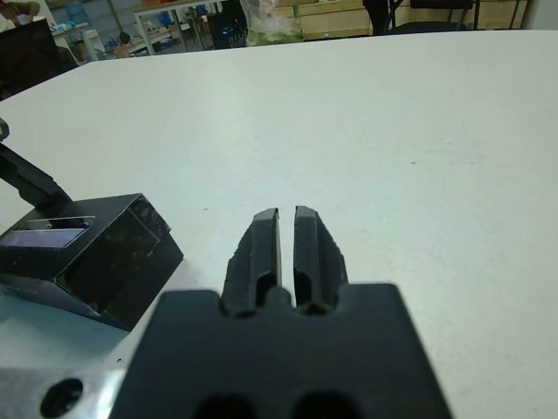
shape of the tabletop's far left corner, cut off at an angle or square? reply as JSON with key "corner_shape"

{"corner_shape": "cut off at an angle"}

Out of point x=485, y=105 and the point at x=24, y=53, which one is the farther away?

The point at x=24, y=53 is further.

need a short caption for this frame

Robot gripper over a mostly empty table

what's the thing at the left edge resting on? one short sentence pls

It's resting on the white table.

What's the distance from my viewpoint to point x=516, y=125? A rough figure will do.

Somewhere near 9 inches.

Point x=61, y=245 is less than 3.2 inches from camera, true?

no

